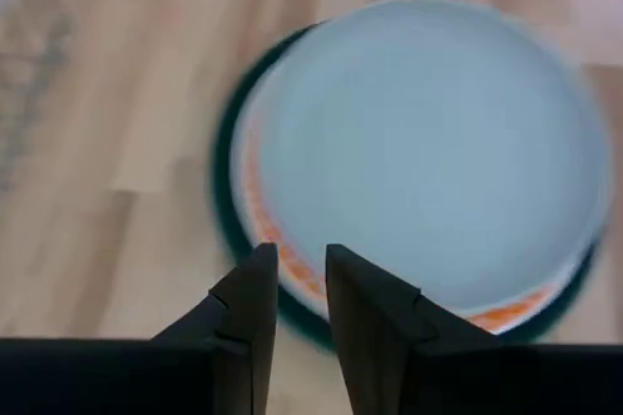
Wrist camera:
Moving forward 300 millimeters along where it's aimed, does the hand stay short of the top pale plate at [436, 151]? no
